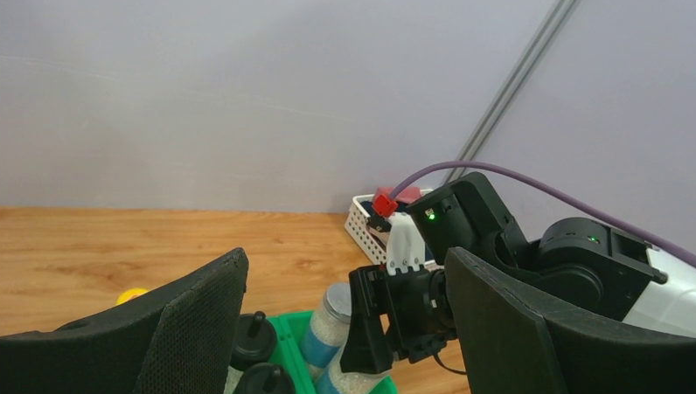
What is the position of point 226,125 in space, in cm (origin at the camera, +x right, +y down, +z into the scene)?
(-20.4, -12.0, 63.7)

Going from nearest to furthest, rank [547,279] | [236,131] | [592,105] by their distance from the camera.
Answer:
[547,279]
[236,131]
[592,105]

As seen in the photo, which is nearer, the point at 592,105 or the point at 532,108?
the point at 592,105

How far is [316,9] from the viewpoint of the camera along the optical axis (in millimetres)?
577

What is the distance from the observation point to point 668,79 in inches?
24.51

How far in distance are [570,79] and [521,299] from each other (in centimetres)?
81.3

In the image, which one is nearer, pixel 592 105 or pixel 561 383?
pixel 561 383

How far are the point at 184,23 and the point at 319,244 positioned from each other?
1.500ft

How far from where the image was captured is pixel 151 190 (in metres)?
0.655

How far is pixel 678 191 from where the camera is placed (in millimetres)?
605

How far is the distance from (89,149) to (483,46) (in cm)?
72.5

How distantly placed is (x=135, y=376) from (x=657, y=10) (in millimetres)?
877

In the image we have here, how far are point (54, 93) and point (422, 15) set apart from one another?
1.879 ft

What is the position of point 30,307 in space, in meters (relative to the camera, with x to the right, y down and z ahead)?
(-0.399, 0.138, 0.468)

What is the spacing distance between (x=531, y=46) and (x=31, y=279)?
3.174ft

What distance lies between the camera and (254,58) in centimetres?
58.4

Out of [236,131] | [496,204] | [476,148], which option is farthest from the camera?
[476,148]

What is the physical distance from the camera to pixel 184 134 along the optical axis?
61.8 centimetres

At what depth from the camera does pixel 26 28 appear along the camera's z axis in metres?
0.453

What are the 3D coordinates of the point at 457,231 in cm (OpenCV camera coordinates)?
(8.7, 2.8, 30.0)

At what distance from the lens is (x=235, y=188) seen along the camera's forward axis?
2.378 ft

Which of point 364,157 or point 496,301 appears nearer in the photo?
point 496,301

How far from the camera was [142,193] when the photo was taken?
651 millimetres
